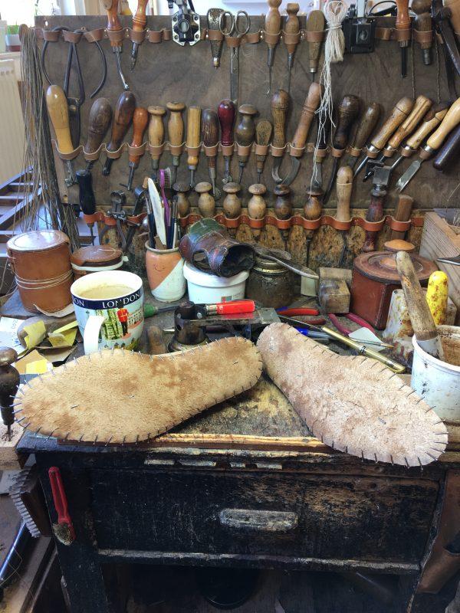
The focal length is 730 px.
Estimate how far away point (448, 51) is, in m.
1.040
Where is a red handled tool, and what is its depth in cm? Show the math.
Pixel: (61, 503)
Edge pixels: (52, 466), (70, 543)
Size in pixels = sqrt((70 - 52)**2 + (543 - 466)**2) = 79 px
Real size ~ 9.3 cm
Depth = focal length * real size / size in pixels = 730 * 9.3 / 79 = 85.9 cm
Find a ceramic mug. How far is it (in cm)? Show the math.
Pixel: (109, 311)
Edge pixels: (105, 270), (113, 347)
Size in pixels = sqrt((113 - 105)**2 + (347 - 270)**2) = 77 px
Real size ~ 9.7 cm
Depth = focal length * real size / size in pixels = 730 * 9.7 / 77 = 92.0 cm
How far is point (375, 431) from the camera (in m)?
0.770
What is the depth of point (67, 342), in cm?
100.0
